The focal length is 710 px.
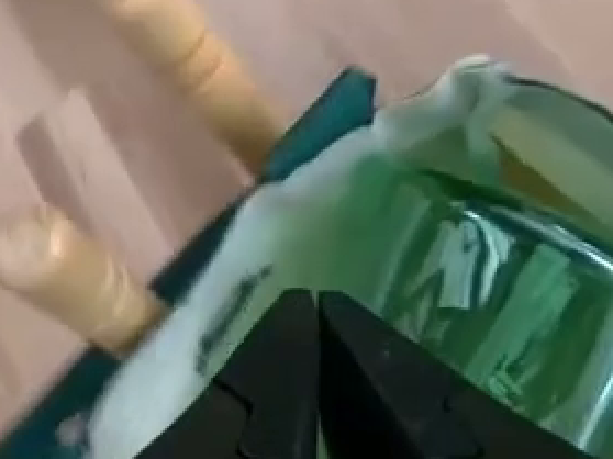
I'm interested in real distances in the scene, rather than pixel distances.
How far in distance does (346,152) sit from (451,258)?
31 millimetres

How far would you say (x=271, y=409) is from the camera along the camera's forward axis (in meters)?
0.07

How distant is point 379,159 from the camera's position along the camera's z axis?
15.3cm

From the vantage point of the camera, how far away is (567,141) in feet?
0.48

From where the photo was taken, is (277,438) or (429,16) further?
(429,16)

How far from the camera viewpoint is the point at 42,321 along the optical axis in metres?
0.33

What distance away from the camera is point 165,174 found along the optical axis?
329mm

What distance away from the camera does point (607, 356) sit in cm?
14.1

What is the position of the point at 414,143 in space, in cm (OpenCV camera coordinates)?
(2.3, -1.8, 15.4)

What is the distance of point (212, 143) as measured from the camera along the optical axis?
1.069ft

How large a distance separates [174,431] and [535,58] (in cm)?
27.1

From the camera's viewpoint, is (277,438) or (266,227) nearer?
(277,438)

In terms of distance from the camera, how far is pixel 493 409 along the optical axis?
0.07m

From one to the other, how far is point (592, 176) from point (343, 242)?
2.00 inches

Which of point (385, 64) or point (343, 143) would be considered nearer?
point (343, 143)

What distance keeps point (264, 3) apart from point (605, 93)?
0.15m

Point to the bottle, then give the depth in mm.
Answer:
(508, 315), 148 mm

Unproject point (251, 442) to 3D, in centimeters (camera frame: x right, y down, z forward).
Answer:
(-0.5, 1.8, 6.2)
